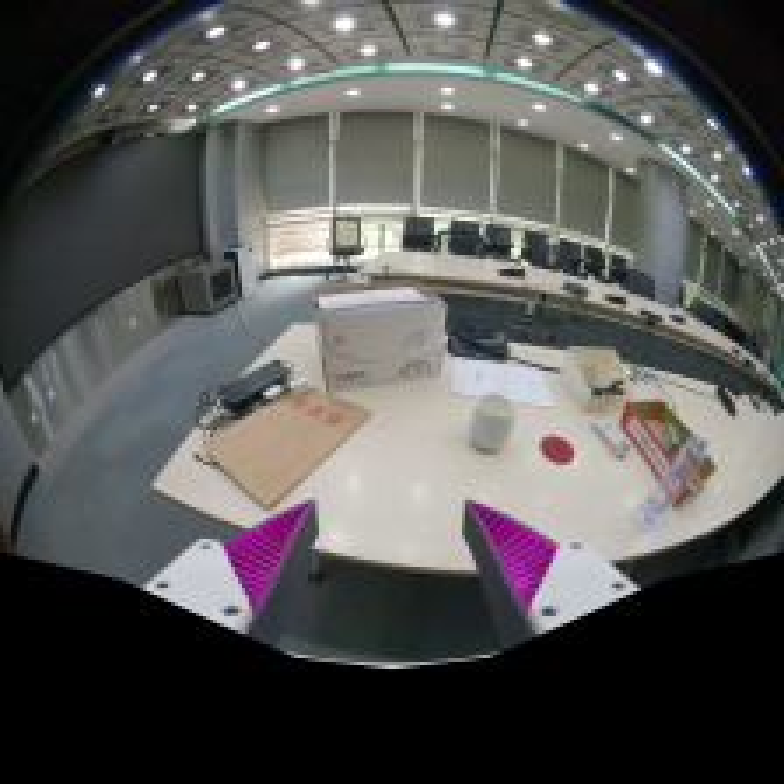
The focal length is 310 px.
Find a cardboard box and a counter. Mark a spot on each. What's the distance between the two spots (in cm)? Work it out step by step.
Cardboard box: at (379, 337), depth: about 73.9 cm
Counter: at (421, 474), depth: about 58.3 cm
Offset in the image plane: about 30.6 cm
Depth offset = 73.9 - 58.3 = 15.6 cm
Total distance = sqrt(offset in the image plane^2 + depth offset^2) = sqrt(30.6^2 + 15.6^2) = 34.3 cm
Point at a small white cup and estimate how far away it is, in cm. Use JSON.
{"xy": [491, 425], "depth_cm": 58.5}
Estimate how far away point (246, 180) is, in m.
3.458
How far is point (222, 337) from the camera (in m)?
2.887
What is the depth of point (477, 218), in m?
4.656
